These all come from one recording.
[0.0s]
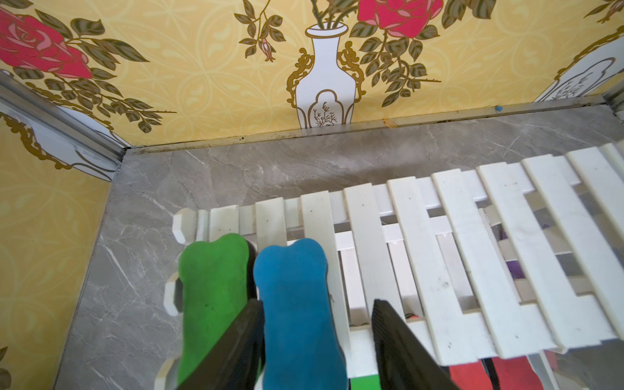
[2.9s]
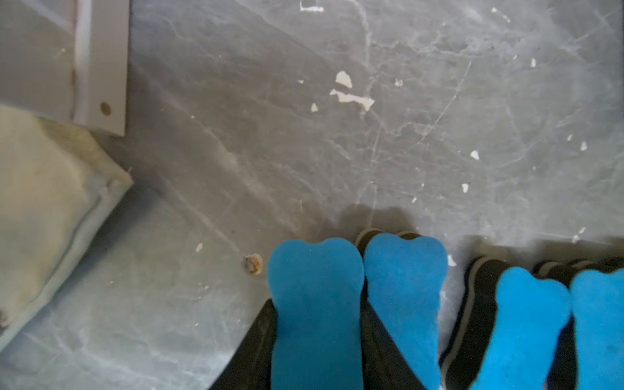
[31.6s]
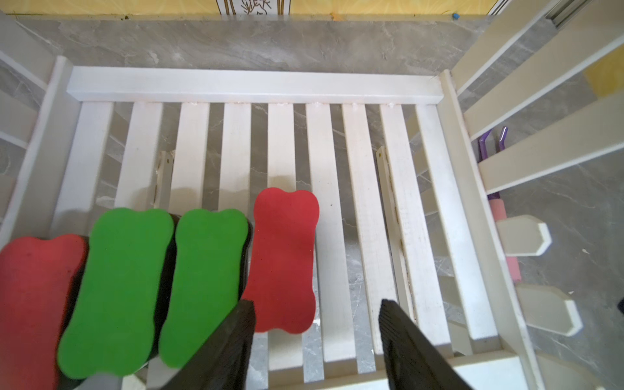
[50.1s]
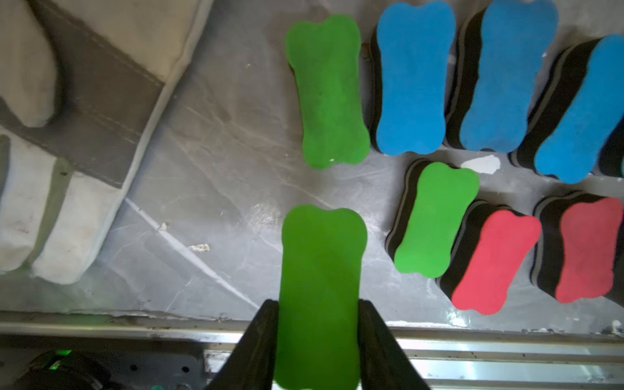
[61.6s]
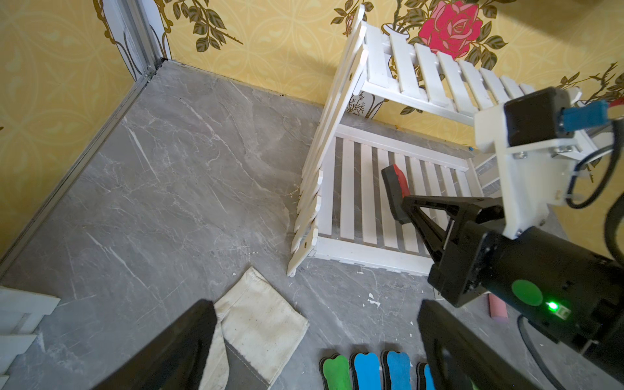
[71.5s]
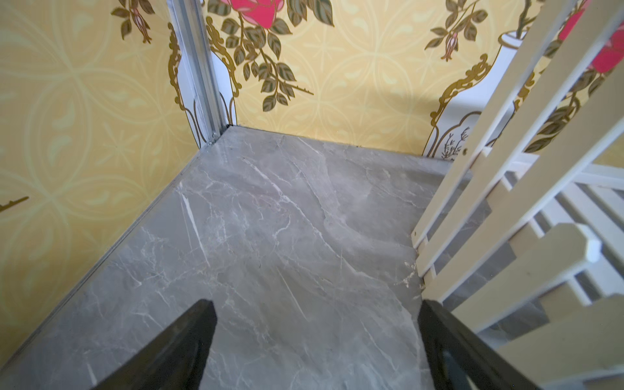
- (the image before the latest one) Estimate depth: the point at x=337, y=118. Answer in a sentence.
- I'd say 229 millimetres.
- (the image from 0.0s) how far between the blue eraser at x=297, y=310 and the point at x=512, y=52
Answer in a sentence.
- It comes to 556 millimetres.
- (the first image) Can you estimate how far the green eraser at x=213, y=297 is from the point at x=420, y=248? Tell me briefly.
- roughly 121 millimetres
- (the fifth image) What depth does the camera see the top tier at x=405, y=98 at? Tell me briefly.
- Around 197 millimetres.
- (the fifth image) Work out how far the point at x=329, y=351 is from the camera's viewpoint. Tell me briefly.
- 329 millimetres.
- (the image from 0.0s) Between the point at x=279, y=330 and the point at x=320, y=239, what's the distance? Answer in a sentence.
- That's roughly 53 millimetres.
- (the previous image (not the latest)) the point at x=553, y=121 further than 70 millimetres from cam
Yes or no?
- yes
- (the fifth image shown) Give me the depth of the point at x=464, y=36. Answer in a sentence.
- The depth is 465 millimetres.
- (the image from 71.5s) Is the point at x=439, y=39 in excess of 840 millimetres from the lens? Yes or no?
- no
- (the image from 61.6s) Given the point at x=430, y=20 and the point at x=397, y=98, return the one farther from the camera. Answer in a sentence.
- It's the point at x=430, y=20.
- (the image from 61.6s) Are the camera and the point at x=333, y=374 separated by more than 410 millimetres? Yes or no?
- no
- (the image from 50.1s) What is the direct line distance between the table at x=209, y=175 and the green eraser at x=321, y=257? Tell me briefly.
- Roughly 100 millimetres.
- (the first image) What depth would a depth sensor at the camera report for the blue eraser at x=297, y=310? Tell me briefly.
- Around 108 millimetres.
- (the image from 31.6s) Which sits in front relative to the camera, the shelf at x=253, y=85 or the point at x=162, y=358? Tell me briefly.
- Closer: the point at x=162, y=358
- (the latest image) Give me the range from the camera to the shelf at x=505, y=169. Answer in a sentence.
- The depth is 161 millimetres.
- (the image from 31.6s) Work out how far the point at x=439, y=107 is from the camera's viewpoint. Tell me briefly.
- About 187 millimetres from the camera.
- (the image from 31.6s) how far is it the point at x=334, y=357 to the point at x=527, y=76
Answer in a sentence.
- The distance is about 190 millimetres.
